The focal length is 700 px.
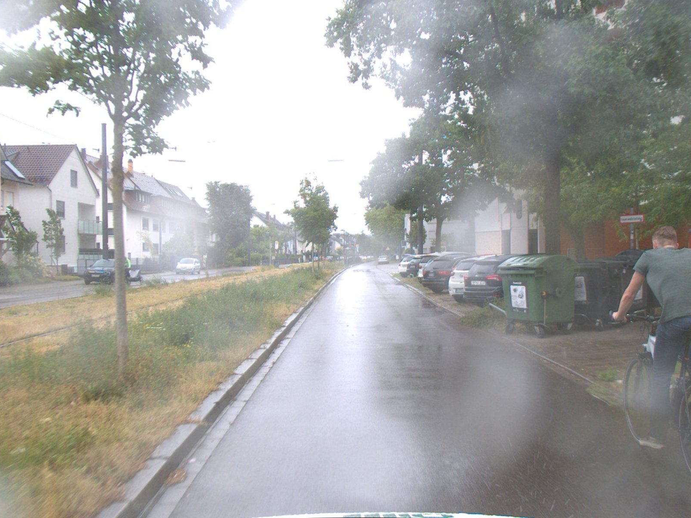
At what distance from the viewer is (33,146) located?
6224cm

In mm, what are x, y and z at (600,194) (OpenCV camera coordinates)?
(9091, -2214, 24646)

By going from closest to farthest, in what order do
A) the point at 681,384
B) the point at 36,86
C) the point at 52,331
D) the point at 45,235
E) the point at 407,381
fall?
the point at 681,384
the point at 36,86
the point at 407,381
the point at 52,331
the point at 45,235

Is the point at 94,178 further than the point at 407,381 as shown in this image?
Yes

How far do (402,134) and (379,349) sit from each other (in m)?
30.0

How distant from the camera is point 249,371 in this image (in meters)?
8.64

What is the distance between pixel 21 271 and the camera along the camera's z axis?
43309mm

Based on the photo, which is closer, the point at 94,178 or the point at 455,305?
the point at 455,305

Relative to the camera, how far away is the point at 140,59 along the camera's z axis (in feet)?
23.4

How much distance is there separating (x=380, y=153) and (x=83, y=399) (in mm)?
37700

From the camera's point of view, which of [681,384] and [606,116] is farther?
[606,116]

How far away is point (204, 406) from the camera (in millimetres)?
6478

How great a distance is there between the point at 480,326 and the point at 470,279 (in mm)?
4075

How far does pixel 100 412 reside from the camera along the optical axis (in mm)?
6552

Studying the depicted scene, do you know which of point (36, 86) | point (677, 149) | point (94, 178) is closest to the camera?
point (36, 86)

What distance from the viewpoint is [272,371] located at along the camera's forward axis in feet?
31.0

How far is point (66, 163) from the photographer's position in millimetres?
60386

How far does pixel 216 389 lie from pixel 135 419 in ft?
4.28

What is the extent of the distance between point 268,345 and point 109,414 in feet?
15.2

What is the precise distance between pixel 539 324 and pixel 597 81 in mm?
4222

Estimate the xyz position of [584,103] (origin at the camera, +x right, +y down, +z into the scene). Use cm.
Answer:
(471, -292, 1361)

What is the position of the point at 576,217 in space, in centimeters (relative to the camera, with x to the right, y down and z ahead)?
(977, -168, 2927)

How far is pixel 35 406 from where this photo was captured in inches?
283
